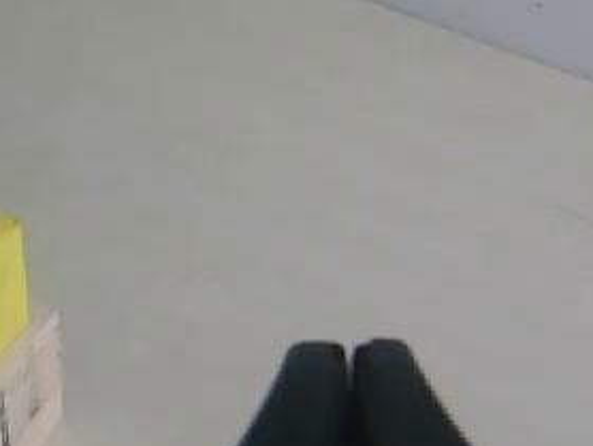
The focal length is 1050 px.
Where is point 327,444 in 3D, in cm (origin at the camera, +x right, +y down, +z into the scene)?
(0.3, 1.9, 9.4)

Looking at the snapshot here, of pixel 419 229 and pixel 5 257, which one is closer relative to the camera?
pixel 5 257

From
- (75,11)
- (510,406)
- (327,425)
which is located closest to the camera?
(327,425)

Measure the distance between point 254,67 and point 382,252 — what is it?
0.173 meters

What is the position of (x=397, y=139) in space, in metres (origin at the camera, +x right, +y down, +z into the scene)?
(0.064, -0.053, 0.663)

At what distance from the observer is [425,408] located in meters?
0.100

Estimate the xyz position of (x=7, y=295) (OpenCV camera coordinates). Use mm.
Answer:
(-109, 27, 409)

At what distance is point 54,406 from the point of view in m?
0.485

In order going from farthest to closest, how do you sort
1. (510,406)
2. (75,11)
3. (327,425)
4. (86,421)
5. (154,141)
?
(75,11) > (154,141) > (510,406) > (86,421) > (327,425)

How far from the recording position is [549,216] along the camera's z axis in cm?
63.3

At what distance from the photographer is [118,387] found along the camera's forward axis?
0.513 meters

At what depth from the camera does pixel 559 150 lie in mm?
678

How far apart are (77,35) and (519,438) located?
0.380 meters

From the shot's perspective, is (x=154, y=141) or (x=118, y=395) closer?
(x=118, y=395)

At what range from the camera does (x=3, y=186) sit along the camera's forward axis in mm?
591

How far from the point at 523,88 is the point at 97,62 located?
0.288 metres

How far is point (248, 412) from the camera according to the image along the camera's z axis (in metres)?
0.513

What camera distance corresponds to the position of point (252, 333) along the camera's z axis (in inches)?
21.43

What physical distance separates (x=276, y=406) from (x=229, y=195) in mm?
510

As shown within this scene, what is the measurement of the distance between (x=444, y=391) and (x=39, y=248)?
223mm

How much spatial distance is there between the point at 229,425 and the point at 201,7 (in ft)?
1.099

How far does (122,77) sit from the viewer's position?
66.8 centimetres

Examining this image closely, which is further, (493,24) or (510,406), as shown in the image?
(493,24)
